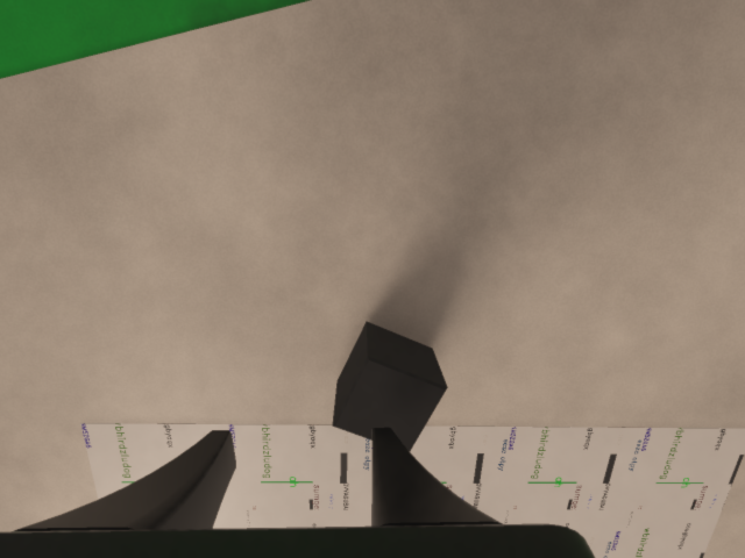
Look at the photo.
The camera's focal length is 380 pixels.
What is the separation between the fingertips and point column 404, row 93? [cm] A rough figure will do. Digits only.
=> 12
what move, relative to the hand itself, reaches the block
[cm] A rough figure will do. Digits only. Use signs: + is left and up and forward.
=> (-3, 2, 1)
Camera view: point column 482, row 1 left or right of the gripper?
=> right
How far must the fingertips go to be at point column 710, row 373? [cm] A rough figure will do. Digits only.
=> 17
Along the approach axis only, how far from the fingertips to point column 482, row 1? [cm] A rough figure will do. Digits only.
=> 4
